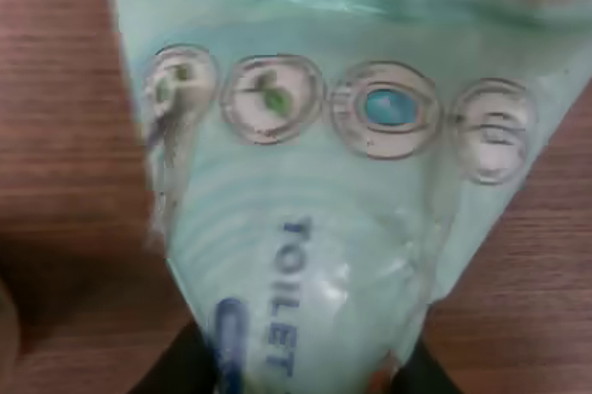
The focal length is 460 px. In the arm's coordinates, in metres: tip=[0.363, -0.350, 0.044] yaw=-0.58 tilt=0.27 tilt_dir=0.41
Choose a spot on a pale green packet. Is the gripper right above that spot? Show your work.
Pale green packet: at (363, 201)
Going straight down, the gripper lands at: (272, 218)
Offset right in the picture ~ 0.011 m
Offset up in the picture ~ 0.027 m
Picture right, in the arm's axes = (cos(yaw), sin(yaw)) = (cos(-0.58), sin(-0.58)) = (0.836, -0.548)
Picture up, in the arm's axes = (-sin(yaw), cos(yaw)) = (0.548, 0.836)
Move = offset right * picture right + offset up * picture up = 0.011 * (0.836, -0.548) + 0.027 * (0.548, 0.836) = (0.024, 0.017) m
Goal = tip + move = (0.363, -0.350) + (0.024, 0.017) = (0.387, -0.333) m
Length of the move = sqrt(0.024**2 + 0.017**2) = 0.029 m
Lined up (within 0.02 m)? 0.029 >= 0.02, so no
